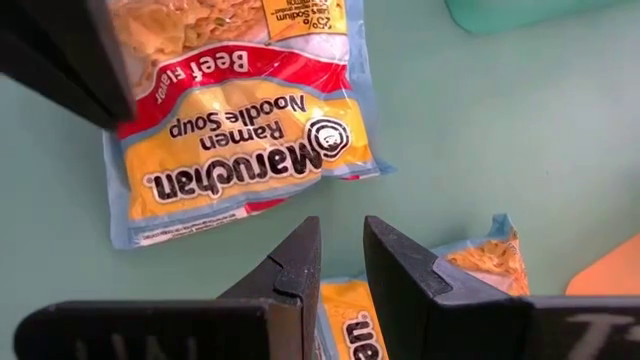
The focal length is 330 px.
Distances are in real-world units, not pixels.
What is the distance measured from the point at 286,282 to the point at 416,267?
2.8cm

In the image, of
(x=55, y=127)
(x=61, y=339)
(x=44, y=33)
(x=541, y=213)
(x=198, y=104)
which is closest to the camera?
(x=61, y=339)

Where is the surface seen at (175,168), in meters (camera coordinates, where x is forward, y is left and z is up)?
(0.141, 0.063, 0.005)

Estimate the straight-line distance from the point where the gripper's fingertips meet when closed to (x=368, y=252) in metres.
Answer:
0.014

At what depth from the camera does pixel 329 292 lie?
0.513 feet

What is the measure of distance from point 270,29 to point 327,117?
0.161 feet

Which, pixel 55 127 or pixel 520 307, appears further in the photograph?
pixel 55 127

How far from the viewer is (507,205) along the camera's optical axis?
0.200 metres

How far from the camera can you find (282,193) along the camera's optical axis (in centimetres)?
14.0

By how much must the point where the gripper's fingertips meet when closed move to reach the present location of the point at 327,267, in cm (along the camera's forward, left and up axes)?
(6.8, 0.6, -2.9)

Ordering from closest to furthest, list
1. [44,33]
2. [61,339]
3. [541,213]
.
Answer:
[61,339] < [44,33] < [541,213]

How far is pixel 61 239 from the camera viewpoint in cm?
16.1

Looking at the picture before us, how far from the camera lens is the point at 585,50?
230 millimetres

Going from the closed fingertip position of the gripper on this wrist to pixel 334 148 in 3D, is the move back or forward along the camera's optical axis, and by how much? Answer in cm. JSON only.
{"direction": "forward", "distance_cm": 3.7}

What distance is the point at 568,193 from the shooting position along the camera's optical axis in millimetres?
207

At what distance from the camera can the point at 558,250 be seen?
0.199m

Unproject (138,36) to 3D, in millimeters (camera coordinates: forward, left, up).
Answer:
(144, 81, 65)

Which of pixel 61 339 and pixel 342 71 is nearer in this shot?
pixel 61 339

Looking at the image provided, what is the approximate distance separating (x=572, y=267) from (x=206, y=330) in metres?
0.238

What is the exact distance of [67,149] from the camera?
16.8 centimetres

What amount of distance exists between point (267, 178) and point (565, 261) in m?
0.191

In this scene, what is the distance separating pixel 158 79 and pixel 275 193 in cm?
7.3

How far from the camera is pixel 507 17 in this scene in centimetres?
21.1

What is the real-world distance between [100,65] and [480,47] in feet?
0.727

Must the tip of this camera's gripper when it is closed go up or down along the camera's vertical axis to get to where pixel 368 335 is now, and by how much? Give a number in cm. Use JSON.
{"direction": "down", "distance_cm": 5.3}

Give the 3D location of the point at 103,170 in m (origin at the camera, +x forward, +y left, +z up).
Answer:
(0.169, 0.114, 0.005)
